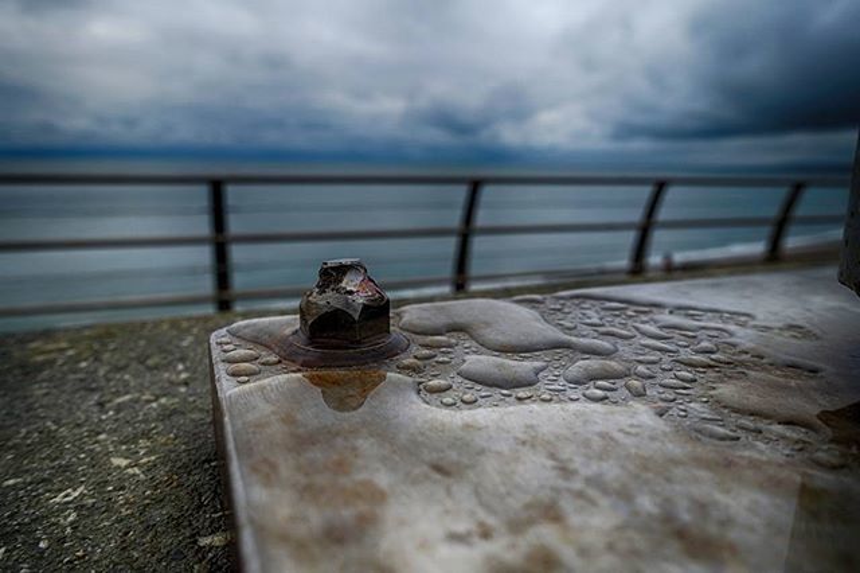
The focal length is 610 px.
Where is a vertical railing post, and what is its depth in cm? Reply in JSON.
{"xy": [219, 245], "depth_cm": 495.3}
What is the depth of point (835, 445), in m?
1.67
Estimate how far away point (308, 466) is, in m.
1.54
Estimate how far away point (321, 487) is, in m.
1.47
